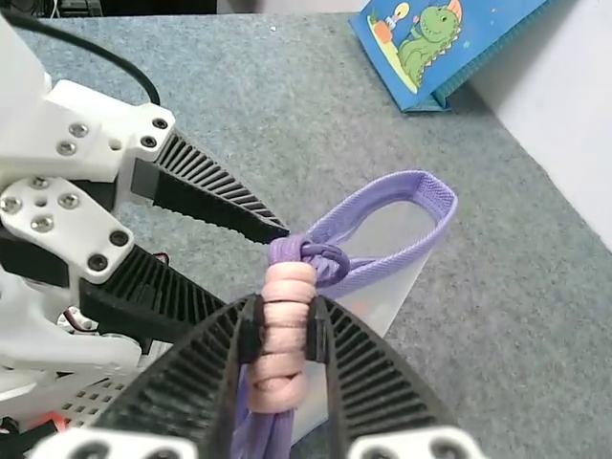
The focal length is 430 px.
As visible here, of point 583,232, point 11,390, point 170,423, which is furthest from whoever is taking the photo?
point 583,232

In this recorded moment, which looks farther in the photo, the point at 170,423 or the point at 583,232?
the point at 583,232

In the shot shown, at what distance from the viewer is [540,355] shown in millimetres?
409

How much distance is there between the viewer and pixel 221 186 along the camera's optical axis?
17.8 cm

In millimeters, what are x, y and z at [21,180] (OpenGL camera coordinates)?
(-90, 15, -133)

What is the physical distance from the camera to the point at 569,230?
1.685 ft

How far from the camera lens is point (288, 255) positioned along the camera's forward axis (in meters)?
0.165

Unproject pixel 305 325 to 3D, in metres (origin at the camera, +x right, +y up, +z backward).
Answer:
(-0.003, -0.030, -0.135)

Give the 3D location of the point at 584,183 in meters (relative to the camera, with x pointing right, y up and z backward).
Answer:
(0.325, 0.057, -0.522)

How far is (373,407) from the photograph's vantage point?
0.291ft

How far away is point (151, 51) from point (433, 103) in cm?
36.9

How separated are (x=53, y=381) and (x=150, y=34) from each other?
0.463 meters

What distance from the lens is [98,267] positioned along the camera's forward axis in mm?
137

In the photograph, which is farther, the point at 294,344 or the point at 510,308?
the point at 510,308

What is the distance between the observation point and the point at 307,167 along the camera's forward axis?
0.485 m

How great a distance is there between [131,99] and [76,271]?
41.0cm

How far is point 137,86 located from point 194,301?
429mm

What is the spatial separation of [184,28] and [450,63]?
0.355 meters

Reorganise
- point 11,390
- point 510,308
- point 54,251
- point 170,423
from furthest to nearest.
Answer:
point 510,308, point 11,390, point 54,251, point 170,423

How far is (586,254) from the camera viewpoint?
49.7 centimetres

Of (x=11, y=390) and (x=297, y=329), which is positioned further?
(x=11, y=390)

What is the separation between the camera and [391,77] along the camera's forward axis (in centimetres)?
58.6

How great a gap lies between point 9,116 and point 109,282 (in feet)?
0.189
